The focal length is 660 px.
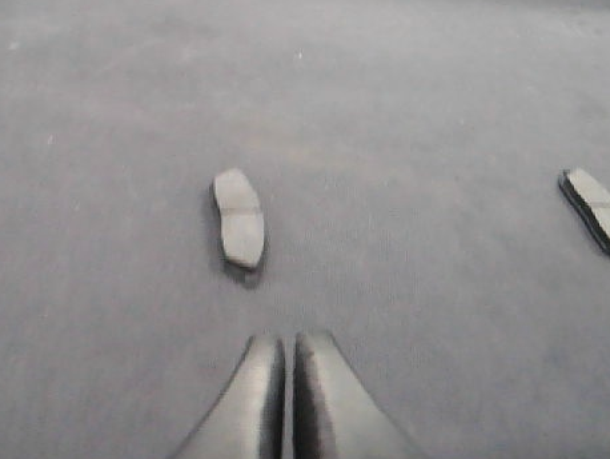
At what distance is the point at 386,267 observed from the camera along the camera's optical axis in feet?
1.61

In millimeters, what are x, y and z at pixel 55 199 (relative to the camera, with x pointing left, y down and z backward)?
(180, -22, -471)

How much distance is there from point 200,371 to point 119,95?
284 millimetres

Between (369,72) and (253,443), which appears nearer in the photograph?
(253,443)

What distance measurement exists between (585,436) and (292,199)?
10.29 inches

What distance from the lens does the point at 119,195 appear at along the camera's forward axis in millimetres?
485

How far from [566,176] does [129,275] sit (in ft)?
1.30

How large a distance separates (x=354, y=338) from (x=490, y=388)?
0.305 ft

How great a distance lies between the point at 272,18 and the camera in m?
0.73

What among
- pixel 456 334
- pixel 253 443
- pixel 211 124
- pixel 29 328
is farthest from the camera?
pixel 211 124

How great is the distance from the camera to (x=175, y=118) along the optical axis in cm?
56.4

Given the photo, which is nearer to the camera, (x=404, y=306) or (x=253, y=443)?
(x=253, y=443)

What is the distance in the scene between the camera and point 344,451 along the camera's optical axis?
78 mm

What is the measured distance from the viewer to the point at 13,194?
1.530 ft

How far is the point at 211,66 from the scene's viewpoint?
2.074ft

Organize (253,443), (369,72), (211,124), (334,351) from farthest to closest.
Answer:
1. (369,72)
2. (211,124)
3. (334,351)
4. (253,443)

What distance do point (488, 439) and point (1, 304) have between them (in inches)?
12.22

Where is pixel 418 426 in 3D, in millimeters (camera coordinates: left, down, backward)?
(-69, 119, -406)

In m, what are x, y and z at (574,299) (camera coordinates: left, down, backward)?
(-0.203, 0.053, -0.505)

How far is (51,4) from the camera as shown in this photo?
0.66 metres

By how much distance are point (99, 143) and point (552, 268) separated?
0.37m

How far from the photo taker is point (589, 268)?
0.53 m

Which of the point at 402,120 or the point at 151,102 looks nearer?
the point at 151,102
